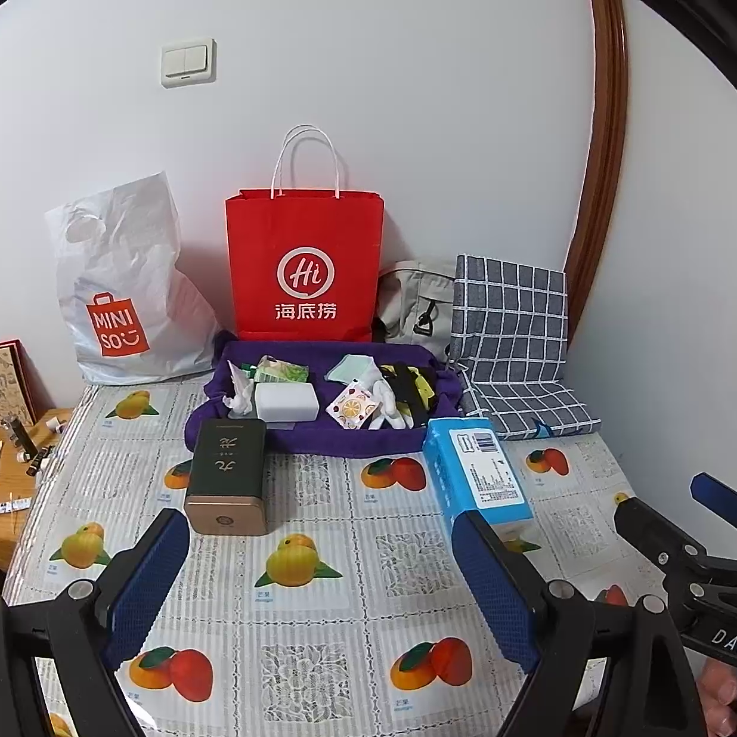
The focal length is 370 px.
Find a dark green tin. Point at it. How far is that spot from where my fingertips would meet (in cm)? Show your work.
Where the fingertips would meet: at (320, 509), depth: about 13.1 cm
Dark green tin: at (227, 474), depth: about 36.1 cm
Ahead = object depth - fingertip depth = 36.1 - 13.1 = 23.0 cm
Right of the fingertips: about -9.5 cm
Down from the fingertips: about 2.7 cm
Straight-line distance = sqrt(ahead^2 + right^2 + down^2) = sqrt(23.0^2 + (-9.5)^2 + 2.7^2) = 25.0 cm
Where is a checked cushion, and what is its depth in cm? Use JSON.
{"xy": [512, 340], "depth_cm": 55.7}
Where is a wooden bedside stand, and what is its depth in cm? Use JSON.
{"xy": [11, 477], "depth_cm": 57.6}
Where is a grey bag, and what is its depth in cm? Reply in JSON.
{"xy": [414, 302], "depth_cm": 58.3}
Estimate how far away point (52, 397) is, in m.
0.74
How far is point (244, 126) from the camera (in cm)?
44.5
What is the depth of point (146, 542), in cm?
8.8
